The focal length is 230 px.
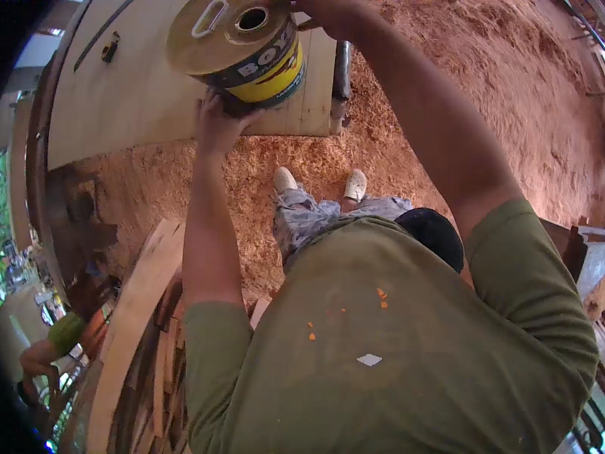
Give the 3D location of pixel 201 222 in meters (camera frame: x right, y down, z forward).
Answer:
(-0.154, -0.007, 0.328)

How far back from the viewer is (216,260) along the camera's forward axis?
0.309 meters

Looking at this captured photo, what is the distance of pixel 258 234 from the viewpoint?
140.4 cm

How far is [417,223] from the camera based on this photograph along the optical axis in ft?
1.516

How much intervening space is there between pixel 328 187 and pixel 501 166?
1137mm

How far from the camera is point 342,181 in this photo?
1256 mm

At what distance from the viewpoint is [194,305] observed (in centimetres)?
27.2

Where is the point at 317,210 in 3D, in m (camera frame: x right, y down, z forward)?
(0.044, -0.050, 0.691)

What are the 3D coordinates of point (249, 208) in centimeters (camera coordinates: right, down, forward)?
(-31.9, -11.3, 136.8)

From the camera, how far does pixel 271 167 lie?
1285 millimetres

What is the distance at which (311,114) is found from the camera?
0.387 m

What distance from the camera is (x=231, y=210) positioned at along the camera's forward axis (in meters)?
1.376

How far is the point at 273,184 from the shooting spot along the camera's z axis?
1.306m
